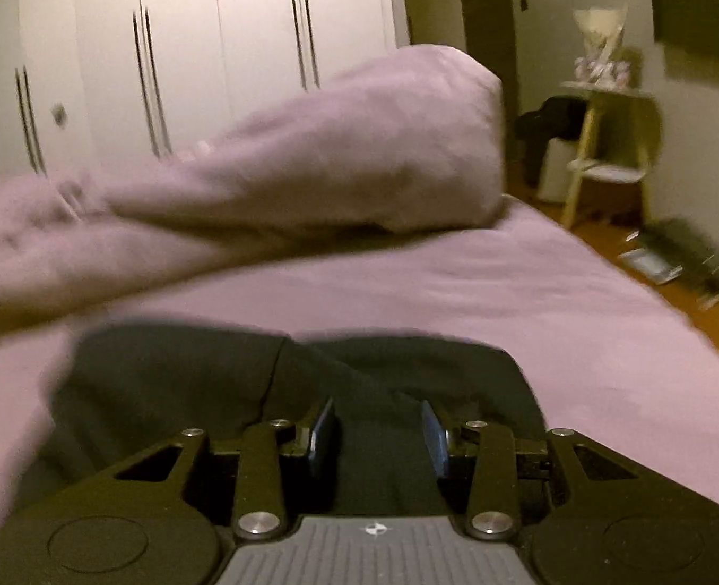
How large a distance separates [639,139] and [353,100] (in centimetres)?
164.8

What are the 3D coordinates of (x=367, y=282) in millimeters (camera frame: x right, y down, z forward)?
(8, -10, 401)

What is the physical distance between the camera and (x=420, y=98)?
42.8 centimetres

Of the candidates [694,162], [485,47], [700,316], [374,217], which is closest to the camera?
[374,217]

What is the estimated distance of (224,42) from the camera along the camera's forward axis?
152.3cm

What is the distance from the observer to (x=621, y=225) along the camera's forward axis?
163.4 cm

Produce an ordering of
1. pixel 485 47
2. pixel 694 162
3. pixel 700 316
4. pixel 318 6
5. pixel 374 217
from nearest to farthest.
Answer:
pixel 374 217 → pixel 700 316 → pixel 694 162 → pixel 318 6 → pixel 485 47

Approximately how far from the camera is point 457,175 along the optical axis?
0.433 m

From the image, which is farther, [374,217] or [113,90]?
[113,90]

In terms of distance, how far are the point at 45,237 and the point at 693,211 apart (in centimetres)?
206.0

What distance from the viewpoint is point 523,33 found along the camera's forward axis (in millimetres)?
2052

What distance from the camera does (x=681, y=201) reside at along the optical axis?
1268 millimetres

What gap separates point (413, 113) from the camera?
42.4cm

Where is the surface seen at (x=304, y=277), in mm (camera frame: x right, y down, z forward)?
(-60, -17, 435)

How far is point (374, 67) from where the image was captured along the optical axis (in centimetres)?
49.8

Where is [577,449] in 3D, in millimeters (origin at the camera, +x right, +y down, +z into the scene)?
(50, 35, 75)

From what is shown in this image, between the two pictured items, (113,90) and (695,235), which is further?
(113,90)

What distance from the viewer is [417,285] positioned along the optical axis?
0.383 metres

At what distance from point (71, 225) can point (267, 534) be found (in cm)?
62.6

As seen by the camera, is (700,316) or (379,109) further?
(700,316)

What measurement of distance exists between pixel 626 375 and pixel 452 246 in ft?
0.827

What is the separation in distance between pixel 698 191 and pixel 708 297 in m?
0.476

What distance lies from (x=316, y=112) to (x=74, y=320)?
43.5cm
